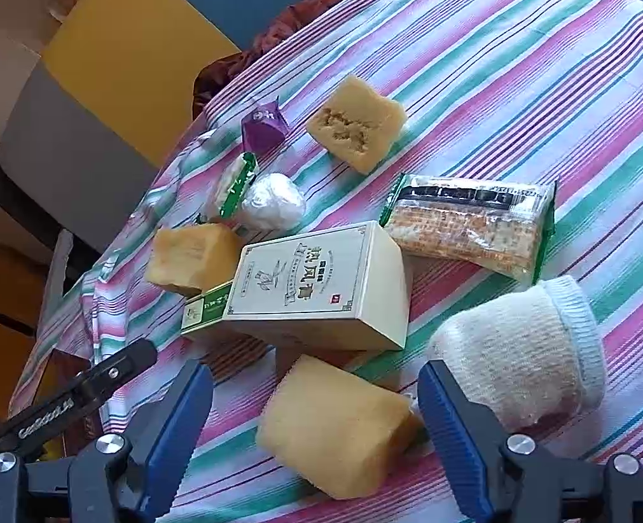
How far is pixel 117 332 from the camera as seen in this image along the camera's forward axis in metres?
0.43

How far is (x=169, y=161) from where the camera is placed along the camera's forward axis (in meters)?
0.54

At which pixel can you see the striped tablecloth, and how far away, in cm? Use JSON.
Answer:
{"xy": [609, 82], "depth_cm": 18.2}

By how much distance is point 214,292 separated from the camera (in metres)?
0.28

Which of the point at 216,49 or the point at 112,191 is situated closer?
the point at 216,49

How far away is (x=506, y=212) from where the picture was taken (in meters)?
0.17

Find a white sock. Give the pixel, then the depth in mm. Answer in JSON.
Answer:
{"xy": [520, 357], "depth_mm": 125}

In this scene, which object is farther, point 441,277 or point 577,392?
point 441,277

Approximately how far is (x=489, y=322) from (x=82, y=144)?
42.93 inches

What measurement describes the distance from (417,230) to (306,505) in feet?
0.54

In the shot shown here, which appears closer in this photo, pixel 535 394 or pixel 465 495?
pixel 465 495

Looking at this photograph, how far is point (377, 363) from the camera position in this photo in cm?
21.0

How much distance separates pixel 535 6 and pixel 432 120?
0.16 metres

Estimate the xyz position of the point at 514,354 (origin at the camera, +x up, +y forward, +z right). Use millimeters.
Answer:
(-34, 127, 70)

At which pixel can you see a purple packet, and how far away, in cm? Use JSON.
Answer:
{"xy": [264, 123], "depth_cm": 35.5}

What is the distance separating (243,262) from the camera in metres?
0.24

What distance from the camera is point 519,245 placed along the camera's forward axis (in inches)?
6.40

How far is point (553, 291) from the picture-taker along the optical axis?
0.438ft

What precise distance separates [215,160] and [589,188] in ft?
1.23

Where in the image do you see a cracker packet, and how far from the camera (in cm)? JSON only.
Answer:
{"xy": [472, 225], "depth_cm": 18.2}

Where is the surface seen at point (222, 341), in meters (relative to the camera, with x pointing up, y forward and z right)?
(-0.061, 0.289, -0.075)

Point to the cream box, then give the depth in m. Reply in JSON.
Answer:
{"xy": [323, 289], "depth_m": 0.190}
